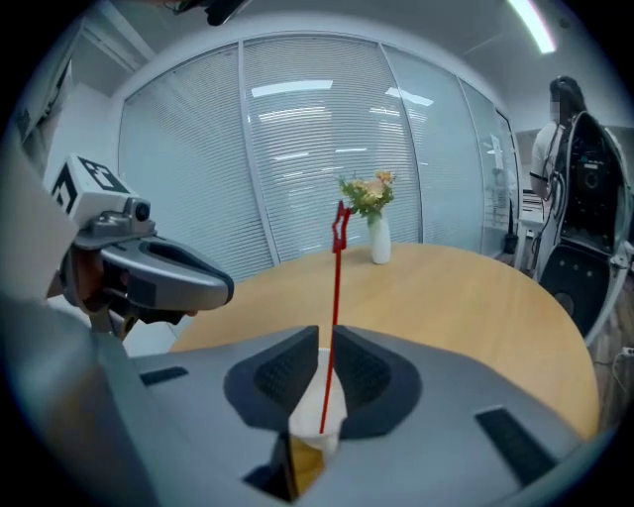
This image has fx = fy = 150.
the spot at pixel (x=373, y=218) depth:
0.45 meters
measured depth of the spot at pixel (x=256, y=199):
0.76 meters
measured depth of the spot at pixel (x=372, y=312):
0.31 meters
